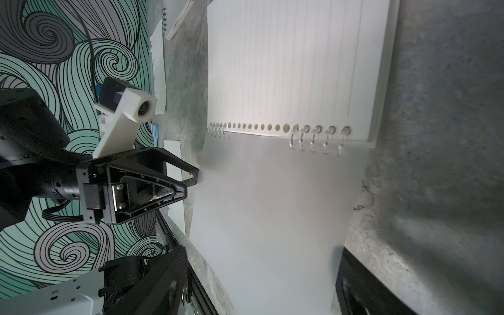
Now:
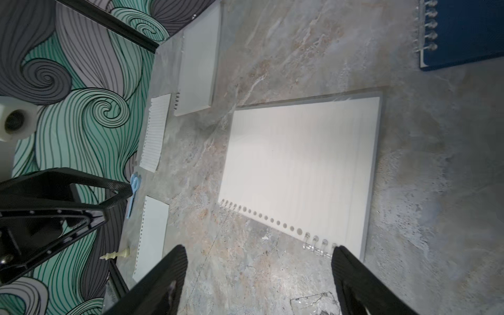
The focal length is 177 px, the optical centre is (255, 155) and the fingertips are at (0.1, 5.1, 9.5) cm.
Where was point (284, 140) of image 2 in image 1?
out of view
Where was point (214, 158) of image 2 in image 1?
[205, 65]
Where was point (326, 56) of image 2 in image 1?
out of view
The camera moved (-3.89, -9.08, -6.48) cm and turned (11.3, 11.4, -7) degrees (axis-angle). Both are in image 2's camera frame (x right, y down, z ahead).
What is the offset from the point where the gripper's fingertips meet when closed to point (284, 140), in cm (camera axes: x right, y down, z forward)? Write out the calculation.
In image 1: out of view, so can't triangulate
Depth by eye: about 24.3 cm
Right of the camera: about 4.0 cm
Down from the camera: about -1.9 cm
Offset = (right, down, depth) - fingertips = (4.0, -1.9, 24.3) - (0.1, 5.1, 9.5) = (3.9, -7.0, 14.8) cm
Between the fingers? no
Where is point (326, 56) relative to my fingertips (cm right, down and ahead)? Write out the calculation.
In image 1: out of view, so can't triangulate
Depth by eye: about 22.2 cm
Right of the camera: about 8.9 cm
Down from the camera: about -11.6 cm
Offset = (right, down, depth) - fingertips = (8.9, -11.6, 22.2) - (0.1, 5.1, 9.5) = (8.8, -16.7, 12.7) cm
Between the fingers? no
